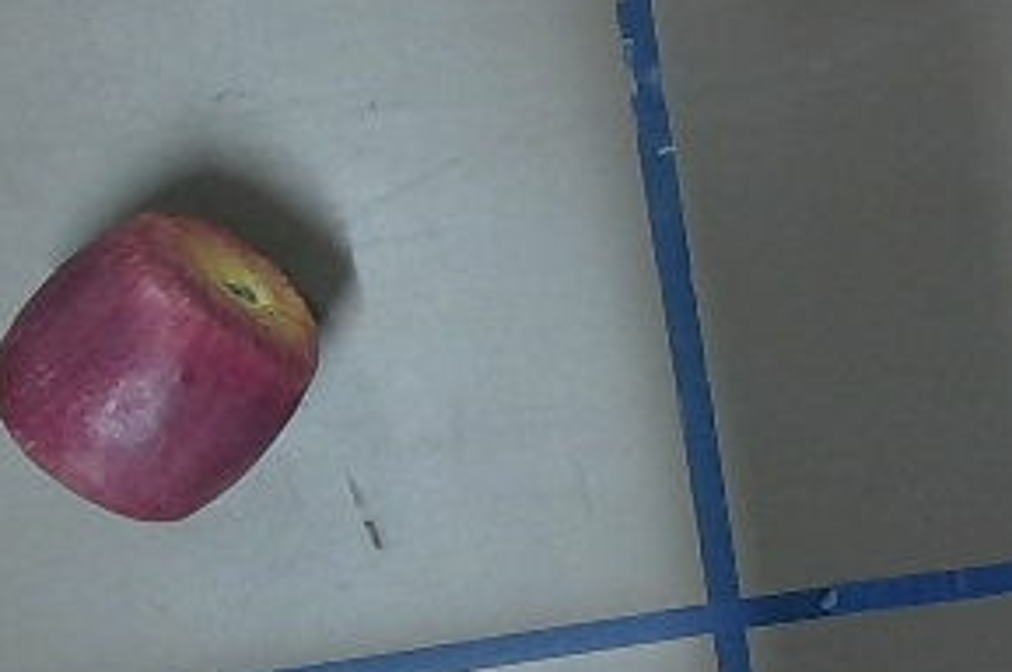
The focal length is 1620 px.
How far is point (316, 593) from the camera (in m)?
0.498
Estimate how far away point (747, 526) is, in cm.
49.3
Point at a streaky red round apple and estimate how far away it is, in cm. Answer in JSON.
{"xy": [152, 369], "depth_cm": 42.9}
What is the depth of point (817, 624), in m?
0.499
